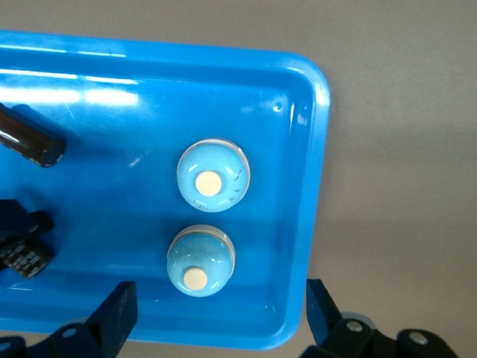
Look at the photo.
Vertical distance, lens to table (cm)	26.2
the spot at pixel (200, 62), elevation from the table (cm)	3.4
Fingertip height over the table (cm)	11.5
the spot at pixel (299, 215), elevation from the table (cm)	3.1
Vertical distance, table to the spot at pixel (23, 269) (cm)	2.8
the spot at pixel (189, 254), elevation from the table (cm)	3.5
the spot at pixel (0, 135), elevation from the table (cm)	2.9
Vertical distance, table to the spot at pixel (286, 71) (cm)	3.4
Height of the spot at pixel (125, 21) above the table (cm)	0.0
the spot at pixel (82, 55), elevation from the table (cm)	3.2
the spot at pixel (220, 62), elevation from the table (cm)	3.5
